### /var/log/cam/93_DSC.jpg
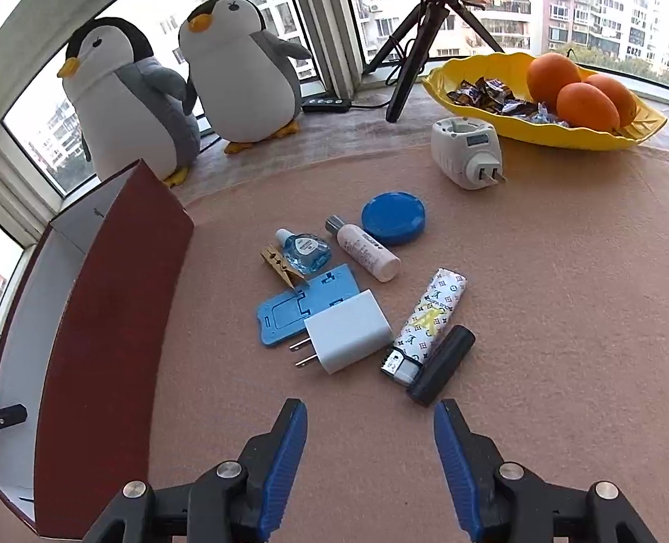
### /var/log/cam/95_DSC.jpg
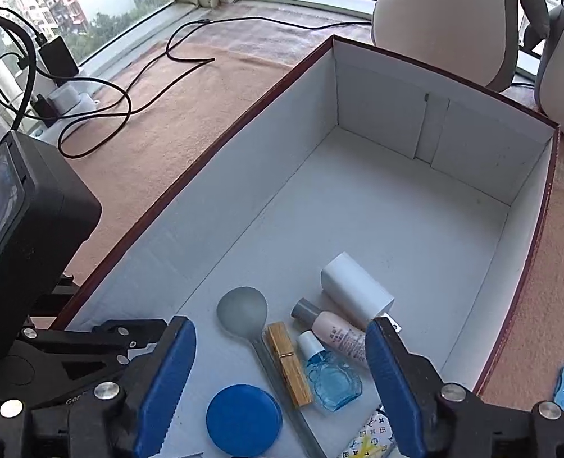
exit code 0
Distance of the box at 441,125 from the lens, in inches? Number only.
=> 9.9
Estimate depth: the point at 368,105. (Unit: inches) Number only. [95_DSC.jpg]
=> 11.3
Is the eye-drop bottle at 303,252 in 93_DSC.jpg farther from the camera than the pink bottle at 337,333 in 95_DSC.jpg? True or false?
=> true
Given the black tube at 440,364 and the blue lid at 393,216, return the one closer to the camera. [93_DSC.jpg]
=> black tube
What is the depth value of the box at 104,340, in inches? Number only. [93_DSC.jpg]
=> 7.7
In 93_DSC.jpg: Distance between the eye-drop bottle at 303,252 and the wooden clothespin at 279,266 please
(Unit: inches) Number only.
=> 0.9
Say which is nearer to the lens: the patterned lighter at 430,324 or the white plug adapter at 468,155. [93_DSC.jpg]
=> patterned lighter
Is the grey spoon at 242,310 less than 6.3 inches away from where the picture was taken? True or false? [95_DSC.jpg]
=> false
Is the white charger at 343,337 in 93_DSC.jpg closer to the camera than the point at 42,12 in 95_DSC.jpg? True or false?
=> true
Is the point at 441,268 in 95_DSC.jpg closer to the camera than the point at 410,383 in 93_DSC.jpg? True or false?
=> false
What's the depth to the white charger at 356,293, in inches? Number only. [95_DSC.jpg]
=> 8.2
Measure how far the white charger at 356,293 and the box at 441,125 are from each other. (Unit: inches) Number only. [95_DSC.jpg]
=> 6.1
